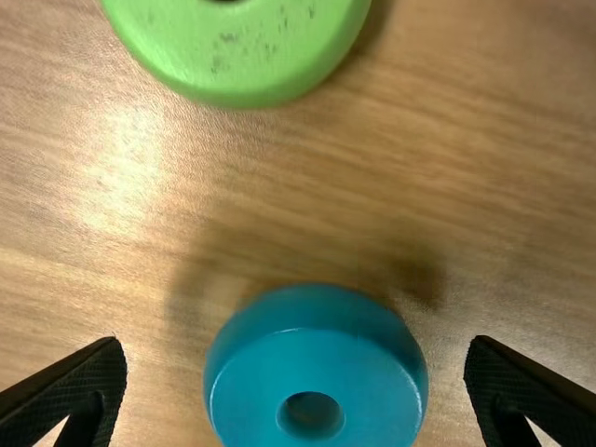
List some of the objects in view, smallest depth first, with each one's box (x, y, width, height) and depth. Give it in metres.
- green wooden ring: [102, 0, 270, 107], 0.066 m
- blue wooden ring: [204, 284, 224, 163], 0.089 m

